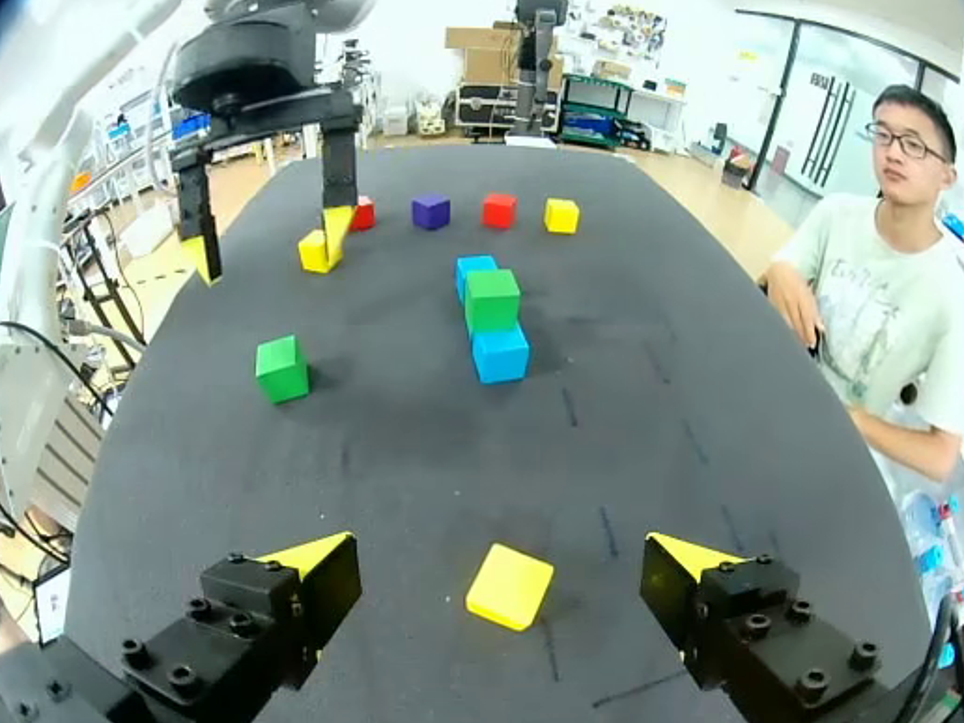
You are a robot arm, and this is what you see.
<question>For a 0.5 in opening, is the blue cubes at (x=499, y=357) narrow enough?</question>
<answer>no</answer>
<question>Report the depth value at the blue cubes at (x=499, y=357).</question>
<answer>25 cm</answer>
